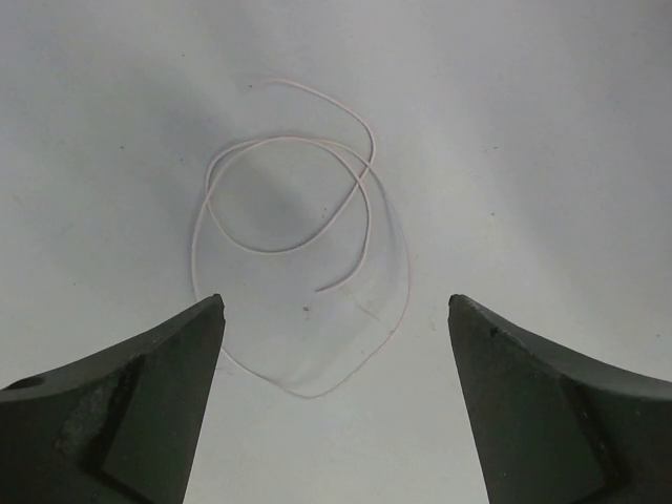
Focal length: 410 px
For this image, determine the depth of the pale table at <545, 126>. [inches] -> ~9.2 inches
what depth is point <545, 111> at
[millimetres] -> ~232 millimetres
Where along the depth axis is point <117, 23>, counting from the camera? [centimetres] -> ~20.2 centimetres
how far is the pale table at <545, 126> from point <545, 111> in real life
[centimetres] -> ~0.8 centimetres
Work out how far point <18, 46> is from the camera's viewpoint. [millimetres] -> ~202 millimetres
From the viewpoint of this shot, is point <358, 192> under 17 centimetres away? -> nope
